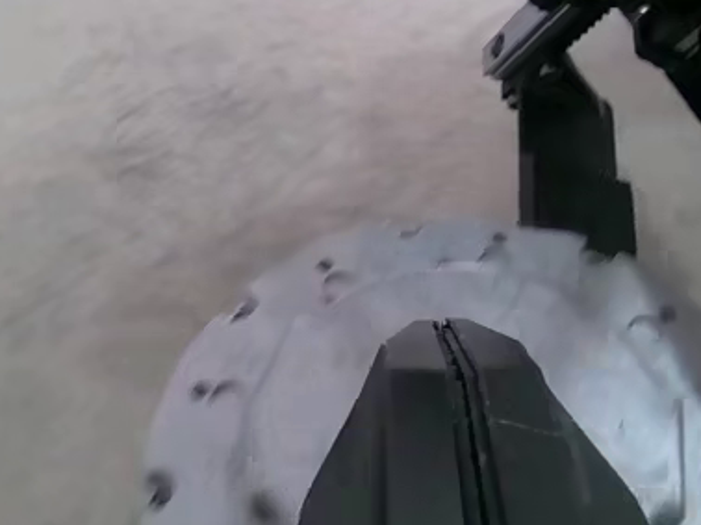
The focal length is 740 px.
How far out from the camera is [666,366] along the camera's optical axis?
0.111 meters

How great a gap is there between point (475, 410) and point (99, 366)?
0.392 ft

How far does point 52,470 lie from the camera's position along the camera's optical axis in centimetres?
14.7

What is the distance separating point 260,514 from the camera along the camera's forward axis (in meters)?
0.099

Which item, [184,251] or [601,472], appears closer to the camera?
[601,472]

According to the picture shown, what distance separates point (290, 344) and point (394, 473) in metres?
0.062

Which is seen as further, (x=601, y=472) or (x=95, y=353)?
(x=95, y=353)

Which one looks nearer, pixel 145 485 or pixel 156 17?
pixel 145 485

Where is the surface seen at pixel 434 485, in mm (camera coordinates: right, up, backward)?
(7, -19, -63)

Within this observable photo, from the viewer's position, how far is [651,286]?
0.123 meters

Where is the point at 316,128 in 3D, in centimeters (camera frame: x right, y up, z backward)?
(-1.1, 4.3, -23.7)

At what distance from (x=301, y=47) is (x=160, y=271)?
0.124 metres

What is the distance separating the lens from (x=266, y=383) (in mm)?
118

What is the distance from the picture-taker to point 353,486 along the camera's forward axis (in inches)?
2.64

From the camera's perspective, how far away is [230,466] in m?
0.107

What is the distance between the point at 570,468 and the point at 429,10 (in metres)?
0.252

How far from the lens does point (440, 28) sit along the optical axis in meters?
0.278

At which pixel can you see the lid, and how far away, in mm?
[288,410], 112 mm
